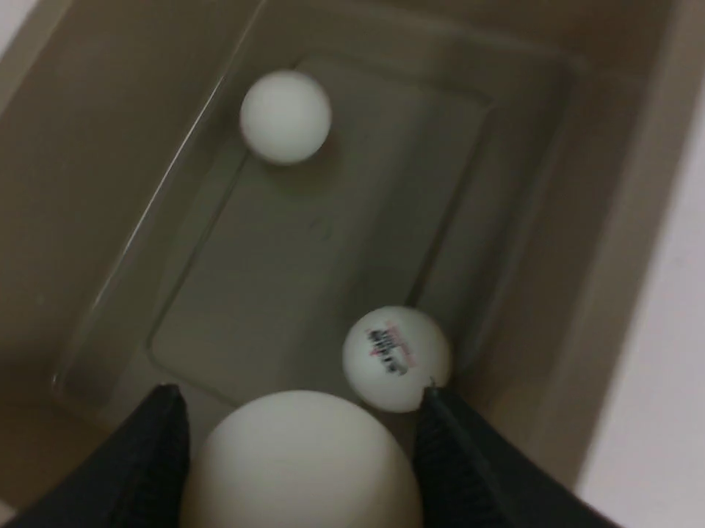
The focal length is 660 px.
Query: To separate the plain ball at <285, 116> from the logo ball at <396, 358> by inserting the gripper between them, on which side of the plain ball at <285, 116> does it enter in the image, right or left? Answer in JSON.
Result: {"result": "right"}
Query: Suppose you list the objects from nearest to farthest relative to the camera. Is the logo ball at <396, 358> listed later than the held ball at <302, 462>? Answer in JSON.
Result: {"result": "yes"}
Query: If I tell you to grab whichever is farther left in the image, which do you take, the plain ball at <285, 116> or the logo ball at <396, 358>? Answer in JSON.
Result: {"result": "the plain ball"}
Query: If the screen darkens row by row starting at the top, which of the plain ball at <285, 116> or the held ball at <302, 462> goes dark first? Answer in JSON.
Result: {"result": "the plain ball"}
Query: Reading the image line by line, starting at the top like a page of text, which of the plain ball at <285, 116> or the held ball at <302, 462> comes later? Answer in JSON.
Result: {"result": "the held ball"}
